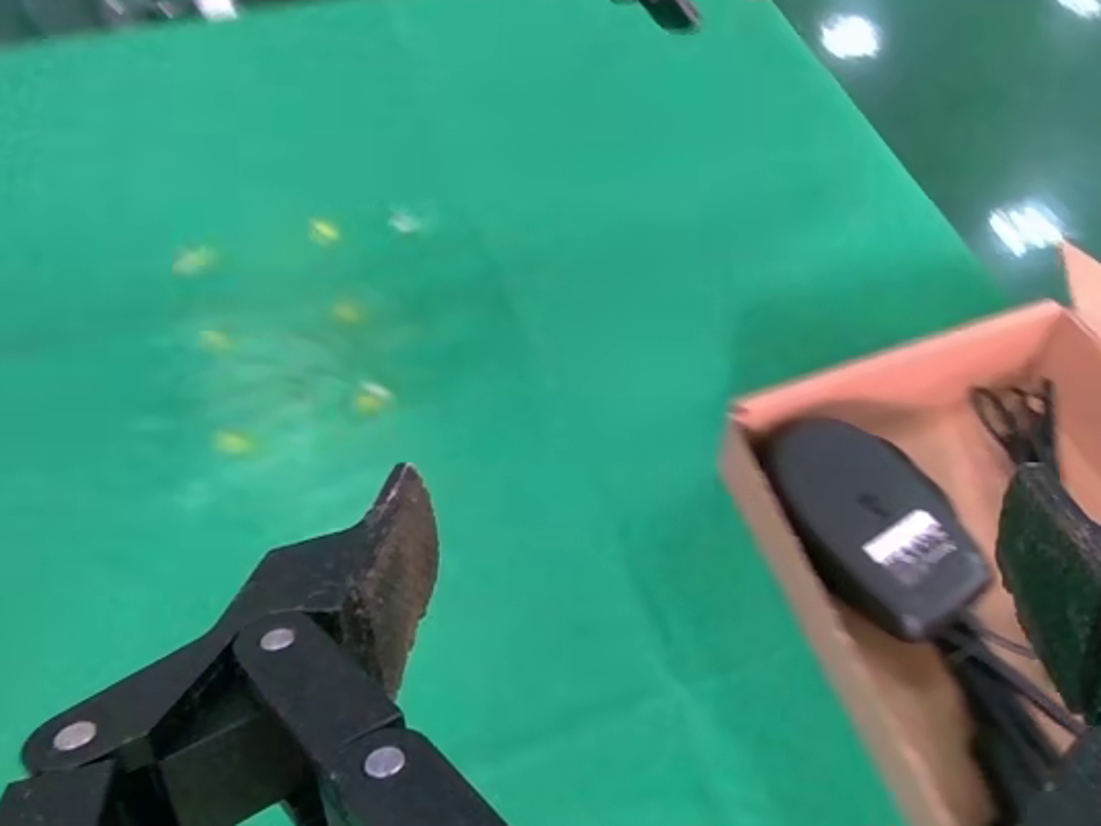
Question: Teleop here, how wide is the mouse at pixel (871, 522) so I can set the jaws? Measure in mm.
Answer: 57 mm or so.

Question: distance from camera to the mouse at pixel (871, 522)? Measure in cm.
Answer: The mouse at pixel (871, 522) sits about 34.6 cm away.

